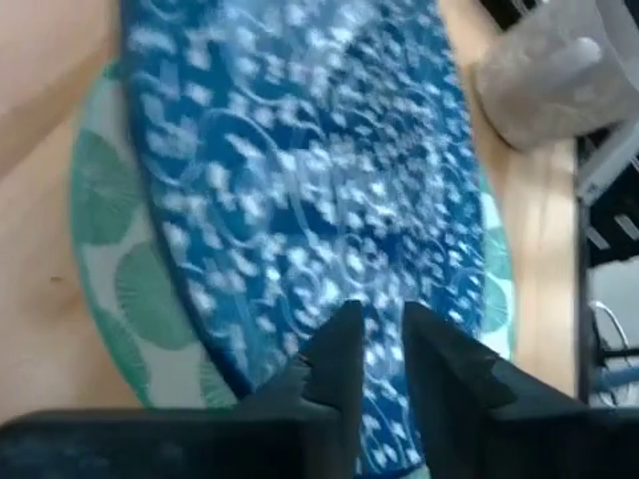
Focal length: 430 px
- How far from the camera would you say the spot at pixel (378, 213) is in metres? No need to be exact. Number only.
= 0.17
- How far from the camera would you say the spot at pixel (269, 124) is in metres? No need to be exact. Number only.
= 0.15
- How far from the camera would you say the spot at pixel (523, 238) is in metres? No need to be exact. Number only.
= 0.30
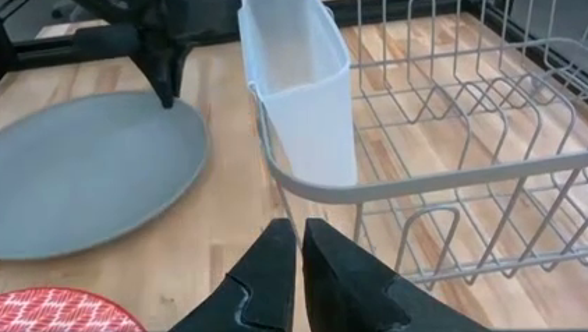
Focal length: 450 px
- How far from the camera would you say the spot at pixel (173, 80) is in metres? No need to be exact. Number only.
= 0.51
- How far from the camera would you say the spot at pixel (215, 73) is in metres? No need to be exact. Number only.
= 0.61
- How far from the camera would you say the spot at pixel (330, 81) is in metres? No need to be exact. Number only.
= 0.26
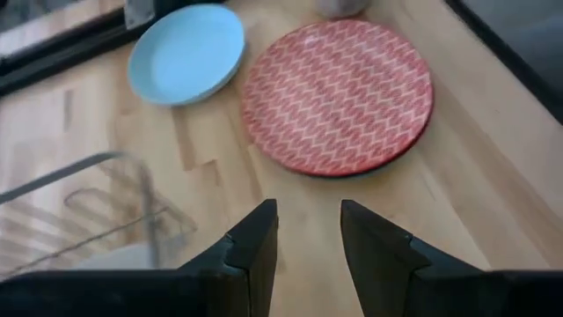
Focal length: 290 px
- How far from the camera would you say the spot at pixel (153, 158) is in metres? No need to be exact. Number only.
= 0.37
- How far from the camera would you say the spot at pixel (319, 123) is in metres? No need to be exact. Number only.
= 0.32
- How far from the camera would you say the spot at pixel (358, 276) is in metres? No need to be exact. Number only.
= 0.09
